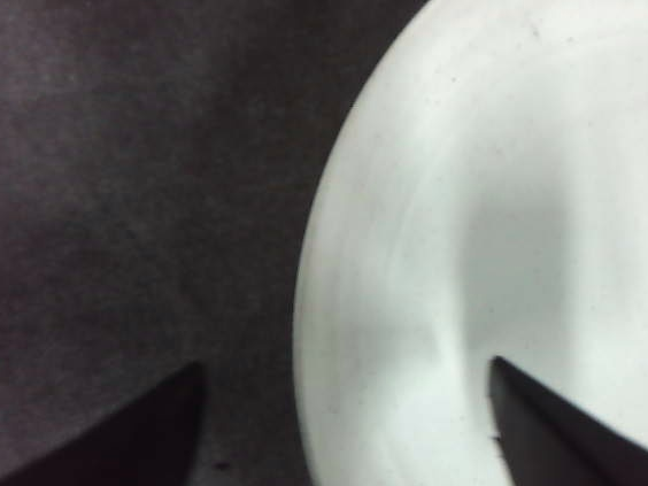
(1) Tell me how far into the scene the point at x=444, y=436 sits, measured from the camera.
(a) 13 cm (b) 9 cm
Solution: (a)
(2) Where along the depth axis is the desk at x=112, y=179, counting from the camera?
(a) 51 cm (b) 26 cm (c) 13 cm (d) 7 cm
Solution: (c)
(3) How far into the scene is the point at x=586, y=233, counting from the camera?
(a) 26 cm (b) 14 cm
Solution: (b)
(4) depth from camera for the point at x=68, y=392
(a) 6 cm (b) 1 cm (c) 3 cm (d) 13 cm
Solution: (d)
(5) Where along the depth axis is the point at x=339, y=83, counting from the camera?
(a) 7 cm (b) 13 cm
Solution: (b)
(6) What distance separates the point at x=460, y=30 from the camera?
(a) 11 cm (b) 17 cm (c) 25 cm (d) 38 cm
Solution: (a)
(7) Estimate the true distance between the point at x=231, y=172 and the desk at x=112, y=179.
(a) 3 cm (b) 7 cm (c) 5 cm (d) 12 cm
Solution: (a)
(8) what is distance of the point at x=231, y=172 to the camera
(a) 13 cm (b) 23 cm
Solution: (a)
